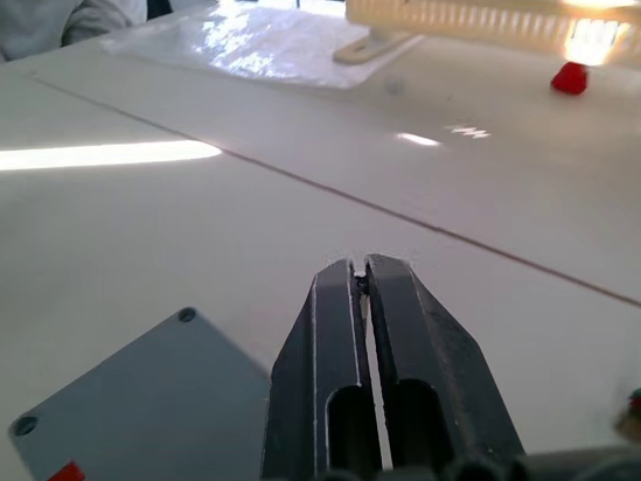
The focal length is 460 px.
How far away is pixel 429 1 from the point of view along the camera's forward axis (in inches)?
16.83

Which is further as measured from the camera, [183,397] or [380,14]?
[380,14]

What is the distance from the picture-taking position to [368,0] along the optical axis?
1.535ft

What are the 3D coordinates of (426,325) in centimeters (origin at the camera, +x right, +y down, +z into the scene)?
(1.7, 1.3, 7.1)

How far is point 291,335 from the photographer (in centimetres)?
7.6

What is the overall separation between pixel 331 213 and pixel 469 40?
0.249 meters

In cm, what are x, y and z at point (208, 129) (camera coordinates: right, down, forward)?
(-10.1, -10.0, 41.7)

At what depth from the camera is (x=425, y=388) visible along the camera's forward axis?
6.3 centimetres

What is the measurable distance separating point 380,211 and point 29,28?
2.461ft

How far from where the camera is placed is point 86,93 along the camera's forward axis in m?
0.493

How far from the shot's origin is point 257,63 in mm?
528

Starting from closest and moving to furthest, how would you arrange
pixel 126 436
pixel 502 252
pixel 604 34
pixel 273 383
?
pixel 273 383
pixel 126 436
pixel 502 252
pixel 604 34

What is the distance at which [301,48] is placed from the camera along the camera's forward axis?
1.839ft

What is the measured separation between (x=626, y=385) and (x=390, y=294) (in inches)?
7.32

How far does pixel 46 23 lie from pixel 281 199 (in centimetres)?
69.4

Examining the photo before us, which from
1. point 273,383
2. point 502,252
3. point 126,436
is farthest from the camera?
point 502,252

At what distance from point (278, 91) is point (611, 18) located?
29.3 centimetres

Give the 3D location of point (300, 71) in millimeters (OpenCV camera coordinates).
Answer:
(-21, -185, 506)

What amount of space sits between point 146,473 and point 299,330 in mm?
81

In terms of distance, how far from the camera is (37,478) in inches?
4.85

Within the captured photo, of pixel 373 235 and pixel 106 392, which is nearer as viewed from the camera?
pixel 106 392

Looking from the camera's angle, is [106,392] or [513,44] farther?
[513,44]

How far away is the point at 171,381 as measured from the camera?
0.475 ft
